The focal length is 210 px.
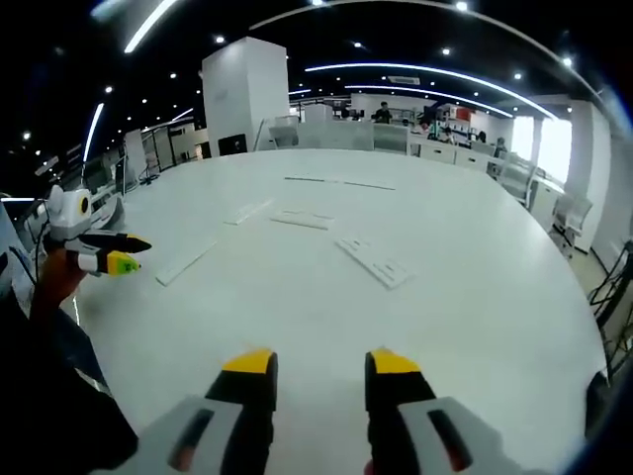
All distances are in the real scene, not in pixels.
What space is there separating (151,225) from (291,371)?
18.24 inches

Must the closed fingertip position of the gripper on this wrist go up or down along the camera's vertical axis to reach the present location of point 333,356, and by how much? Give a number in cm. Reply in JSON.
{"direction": "down", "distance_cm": 2.5}

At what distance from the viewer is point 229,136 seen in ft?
7.997

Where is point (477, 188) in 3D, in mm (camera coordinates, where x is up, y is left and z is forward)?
(192, -493, 492)

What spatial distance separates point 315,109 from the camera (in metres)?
2.050

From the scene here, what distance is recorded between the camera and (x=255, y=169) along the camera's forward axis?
0.680m

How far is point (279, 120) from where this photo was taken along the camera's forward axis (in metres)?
2.241

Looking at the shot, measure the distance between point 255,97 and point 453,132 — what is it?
494.0cm

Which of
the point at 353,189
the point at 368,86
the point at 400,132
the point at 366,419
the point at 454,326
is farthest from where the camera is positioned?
the point at 368,86

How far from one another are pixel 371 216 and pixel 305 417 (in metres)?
0.295

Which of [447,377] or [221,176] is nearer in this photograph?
[447,377]

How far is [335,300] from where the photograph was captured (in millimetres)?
190

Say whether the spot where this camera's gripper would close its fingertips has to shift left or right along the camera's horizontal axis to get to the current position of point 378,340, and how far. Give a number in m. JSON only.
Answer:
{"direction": "right", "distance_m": 0.036}

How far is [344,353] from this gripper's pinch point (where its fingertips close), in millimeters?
30

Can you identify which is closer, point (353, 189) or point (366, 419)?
point (366, 419)

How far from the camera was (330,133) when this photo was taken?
112.6 centimetres

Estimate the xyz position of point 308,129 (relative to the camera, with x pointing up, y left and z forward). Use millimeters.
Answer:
(763, 68, 1160)

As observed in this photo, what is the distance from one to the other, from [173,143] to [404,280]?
7.084 m

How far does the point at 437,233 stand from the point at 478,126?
6225mm

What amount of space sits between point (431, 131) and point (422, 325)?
19.456ft

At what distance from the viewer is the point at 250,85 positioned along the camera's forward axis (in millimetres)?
1962

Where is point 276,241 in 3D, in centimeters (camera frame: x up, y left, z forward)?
(1.1, 5.7, 27.8)

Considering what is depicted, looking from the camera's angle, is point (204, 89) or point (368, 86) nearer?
point (204, 89)

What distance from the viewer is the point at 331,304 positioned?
18.6 cm

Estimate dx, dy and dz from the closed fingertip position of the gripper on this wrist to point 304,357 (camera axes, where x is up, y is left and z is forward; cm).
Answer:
(-2.6, 2.2, 1.6)

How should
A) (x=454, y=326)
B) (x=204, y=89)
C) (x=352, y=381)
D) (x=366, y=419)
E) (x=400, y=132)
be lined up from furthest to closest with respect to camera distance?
(x=204, y=89) > (x=400, y=132) > (x=454, y=326) > (x=352, y=381) > (x=366, y=419)

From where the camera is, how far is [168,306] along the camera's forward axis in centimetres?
18.2
